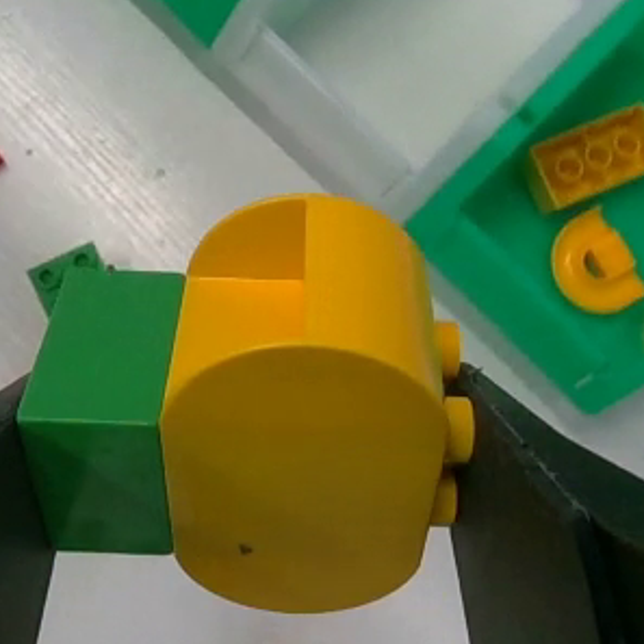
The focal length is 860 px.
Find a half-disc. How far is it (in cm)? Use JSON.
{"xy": [597, 265], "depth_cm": 41.1}
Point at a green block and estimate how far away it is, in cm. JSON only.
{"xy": [100, 415], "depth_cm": 11.3}
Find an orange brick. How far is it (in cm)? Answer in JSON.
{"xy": [599, 157], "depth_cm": 41.0}
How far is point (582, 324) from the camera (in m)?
0.411
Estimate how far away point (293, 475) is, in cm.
11.7
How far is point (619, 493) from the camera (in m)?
0.088
